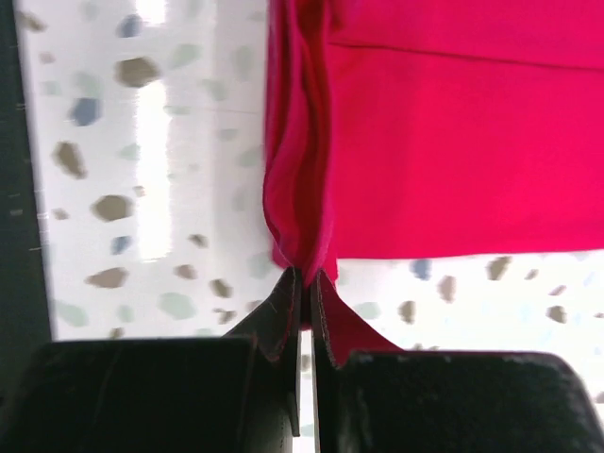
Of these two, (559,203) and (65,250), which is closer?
(65,250)

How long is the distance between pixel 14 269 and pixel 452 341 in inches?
10.68

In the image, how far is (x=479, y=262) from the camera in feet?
0.811

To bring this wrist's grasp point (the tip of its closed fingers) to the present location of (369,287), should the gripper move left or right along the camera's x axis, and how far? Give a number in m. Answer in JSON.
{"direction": "right", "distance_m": 0.040}

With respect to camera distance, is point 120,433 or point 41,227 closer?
point 120,433

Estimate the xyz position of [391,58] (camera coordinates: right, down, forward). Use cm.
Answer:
(4.4, -9.3, 19.7)

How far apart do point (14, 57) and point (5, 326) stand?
13.8cm

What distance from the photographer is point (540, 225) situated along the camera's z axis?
24.3cm

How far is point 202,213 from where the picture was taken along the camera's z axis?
0.677ft

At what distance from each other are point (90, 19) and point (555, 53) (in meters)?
0.248

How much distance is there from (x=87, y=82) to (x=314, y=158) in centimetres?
11.8

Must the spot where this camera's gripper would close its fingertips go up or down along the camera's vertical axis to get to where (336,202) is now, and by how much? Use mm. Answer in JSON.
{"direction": "up", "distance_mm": 35}

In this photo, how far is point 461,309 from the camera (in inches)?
10.02

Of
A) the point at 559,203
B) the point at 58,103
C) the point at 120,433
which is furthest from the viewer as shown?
the point at 559,203

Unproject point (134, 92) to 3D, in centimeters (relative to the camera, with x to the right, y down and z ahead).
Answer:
(-8.8, -7.0, 18.4)

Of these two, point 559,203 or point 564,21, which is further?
point 559,203

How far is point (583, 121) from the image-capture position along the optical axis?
0.227 meters

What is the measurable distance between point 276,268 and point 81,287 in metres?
0.109

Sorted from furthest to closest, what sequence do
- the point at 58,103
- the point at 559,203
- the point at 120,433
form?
the point at 559,203 > the point at 58,103 > the point at 120,433

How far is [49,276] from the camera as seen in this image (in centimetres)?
20.0

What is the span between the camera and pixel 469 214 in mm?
232

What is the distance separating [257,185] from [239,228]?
0.088ft

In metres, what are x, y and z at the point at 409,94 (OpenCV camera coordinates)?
(0.055, -0.076, 0.204)

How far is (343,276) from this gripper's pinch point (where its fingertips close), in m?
0.086

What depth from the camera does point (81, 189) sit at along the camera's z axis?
7.54 inches

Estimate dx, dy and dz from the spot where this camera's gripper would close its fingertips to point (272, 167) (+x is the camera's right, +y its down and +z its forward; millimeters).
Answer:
(-18, -52, 46)

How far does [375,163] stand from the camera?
211 mm
